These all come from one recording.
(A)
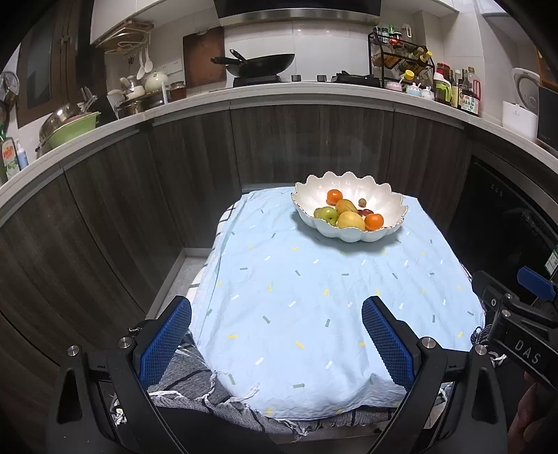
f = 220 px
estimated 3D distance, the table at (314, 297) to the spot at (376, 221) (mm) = 229
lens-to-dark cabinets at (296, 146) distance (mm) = 714
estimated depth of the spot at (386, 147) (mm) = 667
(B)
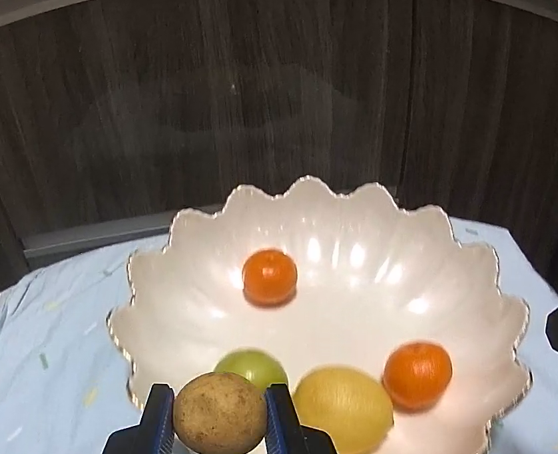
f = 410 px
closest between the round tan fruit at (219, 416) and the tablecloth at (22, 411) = round tan fruit
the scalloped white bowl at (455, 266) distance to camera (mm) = 312
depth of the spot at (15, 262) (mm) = 531
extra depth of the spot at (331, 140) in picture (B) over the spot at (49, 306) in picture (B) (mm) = 222
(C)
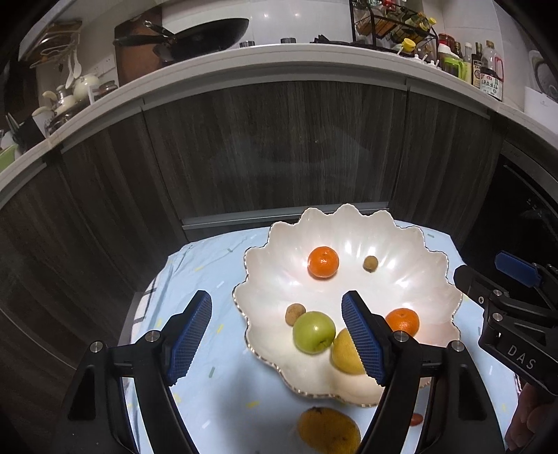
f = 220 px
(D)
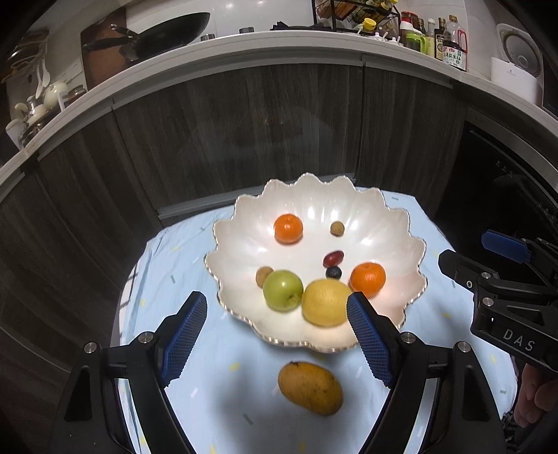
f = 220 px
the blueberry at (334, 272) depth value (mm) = 276
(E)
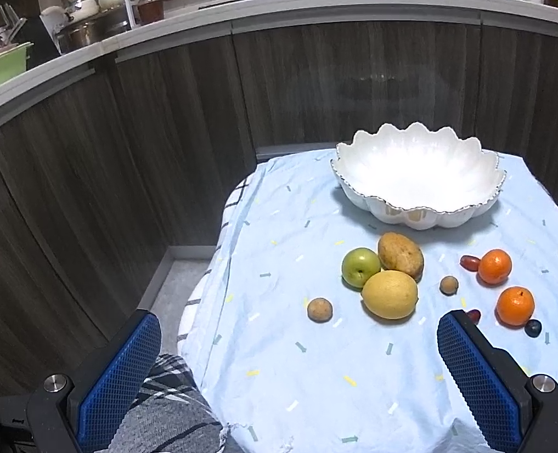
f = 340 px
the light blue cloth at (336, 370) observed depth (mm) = 312
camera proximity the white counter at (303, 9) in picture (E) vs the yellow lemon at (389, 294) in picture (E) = yellow lemon
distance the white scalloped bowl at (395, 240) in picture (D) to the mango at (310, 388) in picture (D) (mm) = 226
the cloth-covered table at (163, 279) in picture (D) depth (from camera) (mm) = 299
